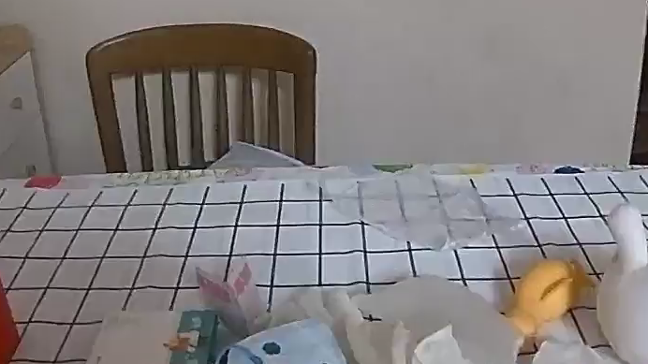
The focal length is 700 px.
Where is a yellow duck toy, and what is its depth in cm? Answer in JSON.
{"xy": [554, 285], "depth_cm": 49.4}
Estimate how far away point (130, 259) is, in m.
0.591
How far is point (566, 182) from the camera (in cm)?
70.0
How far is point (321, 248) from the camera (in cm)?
60.4
